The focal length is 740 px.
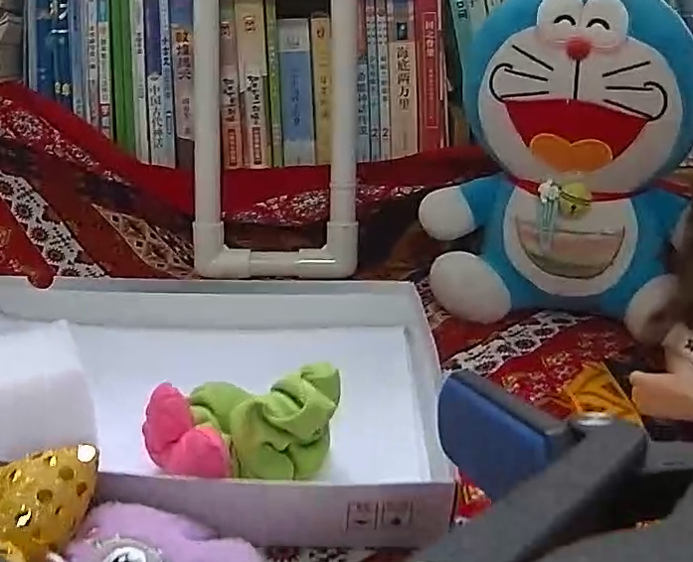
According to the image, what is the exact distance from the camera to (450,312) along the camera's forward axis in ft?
1.731

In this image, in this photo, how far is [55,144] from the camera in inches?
22.15

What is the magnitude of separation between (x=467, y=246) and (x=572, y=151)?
0.400ft

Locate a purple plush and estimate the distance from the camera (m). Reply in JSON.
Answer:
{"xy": [160, 544], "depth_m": 0.251}

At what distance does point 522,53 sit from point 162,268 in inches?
13.45

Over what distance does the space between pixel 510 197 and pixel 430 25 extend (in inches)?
6.52

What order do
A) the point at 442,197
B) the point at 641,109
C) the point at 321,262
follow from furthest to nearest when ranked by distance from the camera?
the point at 321,262
the point at 442,197
the point at 641,109

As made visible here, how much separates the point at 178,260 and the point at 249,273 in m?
0.070

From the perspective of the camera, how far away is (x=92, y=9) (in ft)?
1.806

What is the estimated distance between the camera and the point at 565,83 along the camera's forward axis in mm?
445

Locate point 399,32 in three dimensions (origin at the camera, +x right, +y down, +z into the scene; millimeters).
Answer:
(47, -202, 586)

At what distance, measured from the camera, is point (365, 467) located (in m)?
0.355

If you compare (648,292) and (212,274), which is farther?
(212,274)

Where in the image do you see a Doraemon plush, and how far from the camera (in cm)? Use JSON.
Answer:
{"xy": [583, 147], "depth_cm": 45.8}

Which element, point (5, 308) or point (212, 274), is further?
point (212, 274)

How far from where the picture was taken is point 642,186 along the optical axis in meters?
0.473

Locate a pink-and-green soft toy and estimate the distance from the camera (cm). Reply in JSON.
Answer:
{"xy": [245, 420], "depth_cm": 31.0}

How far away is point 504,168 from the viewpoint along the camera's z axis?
20.16 inches

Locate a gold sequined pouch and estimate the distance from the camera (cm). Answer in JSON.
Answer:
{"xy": [21, 494], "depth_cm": 24.6}

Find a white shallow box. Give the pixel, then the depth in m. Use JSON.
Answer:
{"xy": [409, 499], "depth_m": 0.288}

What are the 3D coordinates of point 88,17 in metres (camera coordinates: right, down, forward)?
(-0.207, -0.215, 0.552)

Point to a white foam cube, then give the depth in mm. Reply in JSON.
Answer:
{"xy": [31, 375], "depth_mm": 334}

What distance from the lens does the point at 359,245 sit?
0.612 meters
